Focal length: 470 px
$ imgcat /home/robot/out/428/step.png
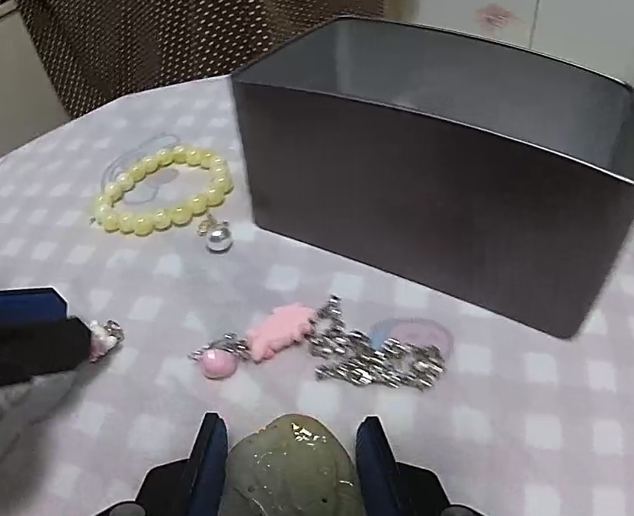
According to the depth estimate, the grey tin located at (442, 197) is 143 mm from the camera.
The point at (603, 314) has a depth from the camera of 158 mm.
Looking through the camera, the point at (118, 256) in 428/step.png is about 193 mm away.
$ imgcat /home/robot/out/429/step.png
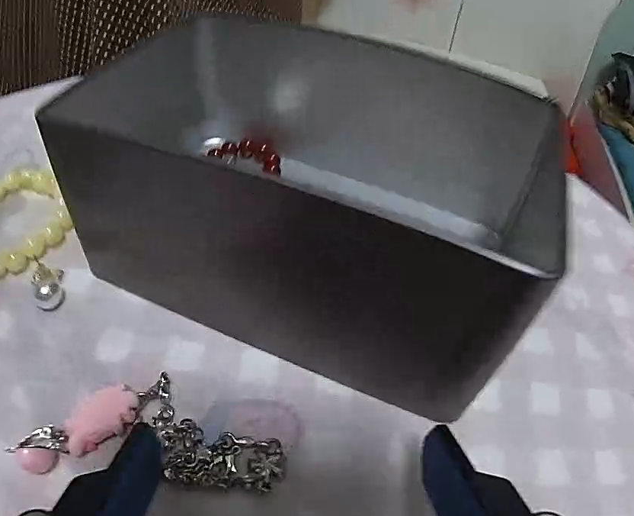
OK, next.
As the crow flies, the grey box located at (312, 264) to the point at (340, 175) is 104 mm.
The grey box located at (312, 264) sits 108 mm from the camera.
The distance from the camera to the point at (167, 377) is 134 mm.
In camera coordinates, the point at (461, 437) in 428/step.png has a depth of 128 mm.
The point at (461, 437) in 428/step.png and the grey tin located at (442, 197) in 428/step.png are 73 mm apart.
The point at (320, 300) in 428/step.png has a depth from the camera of 169 mm.
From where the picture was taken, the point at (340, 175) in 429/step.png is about 204 mm away.
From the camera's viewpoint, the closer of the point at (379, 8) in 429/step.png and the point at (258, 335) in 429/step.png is the point at (258, 335) in 429/step.png.
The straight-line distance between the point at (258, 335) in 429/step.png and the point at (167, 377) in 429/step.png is 31 mm.
